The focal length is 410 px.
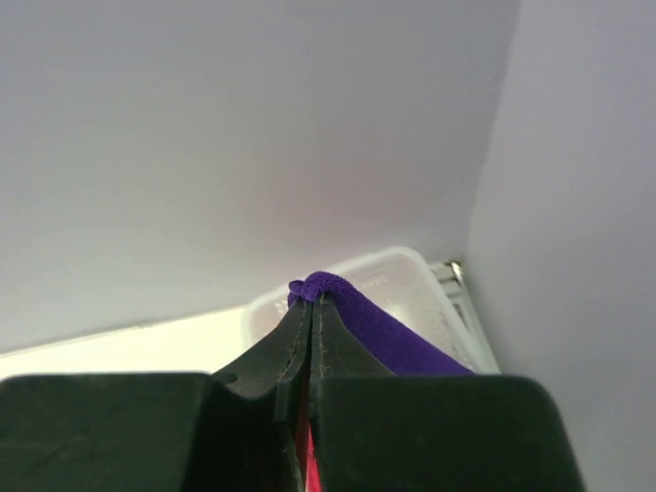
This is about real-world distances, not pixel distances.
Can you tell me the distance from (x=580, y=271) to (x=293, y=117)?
0.29m

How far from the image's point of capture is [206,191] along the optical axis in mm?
451

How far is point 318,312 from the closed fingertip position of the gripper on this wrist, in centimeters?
2.8

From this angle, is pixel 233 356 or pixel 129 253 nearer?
pixel 129 253

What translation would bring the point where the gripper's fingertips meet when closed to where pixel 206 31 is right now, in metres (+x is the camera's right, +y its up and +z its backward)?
(-0.091, 0.188, -0.162)

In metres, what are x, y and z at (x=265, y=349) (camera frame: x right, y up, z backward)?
(-0.015, -0.023, -0.092)

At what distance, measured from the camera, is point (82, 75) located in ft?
1.06

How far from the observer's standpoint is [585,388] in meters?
0.37

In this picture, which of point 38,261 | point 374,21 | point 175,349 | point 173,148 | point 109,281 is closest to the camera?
point 374,21

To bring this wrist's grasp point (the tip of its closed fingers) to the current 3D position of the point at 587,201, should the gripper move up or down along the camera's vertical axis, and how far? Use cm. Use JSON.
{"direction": "up", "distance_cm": 5.6}

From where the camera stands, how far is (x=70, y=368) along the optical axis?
2.104 feet

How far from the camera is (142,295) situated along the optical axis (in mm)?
609

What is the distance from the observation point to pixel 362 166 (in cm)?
45.7

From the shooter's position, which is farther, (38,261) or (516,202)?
(38,261)

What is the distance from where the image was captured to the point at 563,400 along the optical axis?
1.359 ft

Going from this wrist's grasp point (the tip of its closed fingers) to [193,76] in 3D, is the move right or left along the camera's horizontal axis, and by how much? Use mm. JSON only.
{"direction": "left", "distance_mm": 110}

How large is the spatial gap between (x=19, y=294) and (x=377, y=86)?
552 millimetres

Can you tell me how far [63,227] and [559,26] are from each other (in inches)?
20.63

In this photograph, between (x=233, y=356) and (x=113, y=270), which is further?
(x=233, y=356)

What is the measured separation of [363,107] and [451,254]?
326mm

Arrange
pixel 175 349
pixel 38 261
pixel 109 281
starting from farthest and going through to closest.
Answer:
pixel 175 349
pixel 109 281
pixel 38 261

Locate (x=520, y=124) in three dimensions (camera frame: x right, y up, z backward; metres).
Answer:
(0.182, 0.119, -0.385)

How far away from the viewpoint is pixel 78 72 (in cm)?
32.1

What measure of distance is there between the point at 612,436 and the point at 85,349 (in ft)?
2.35

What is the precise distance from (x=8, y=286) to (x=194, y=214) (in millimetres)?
290

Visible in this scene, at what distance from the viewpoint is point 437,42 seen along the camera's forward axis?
0.35 meters

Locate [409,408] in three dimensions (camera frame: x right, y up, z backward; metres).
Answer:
(0.006, -0.013, -0.032)
